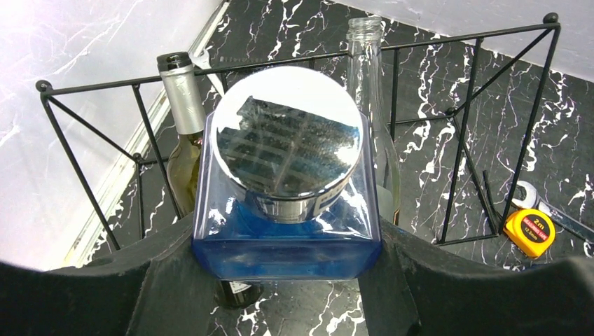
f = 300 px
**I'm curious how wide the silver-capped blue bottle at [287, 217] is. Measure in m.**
about 0.058 m

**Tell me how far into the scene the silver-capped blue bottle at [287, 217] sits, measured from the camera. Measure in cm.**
about 8.7 cm

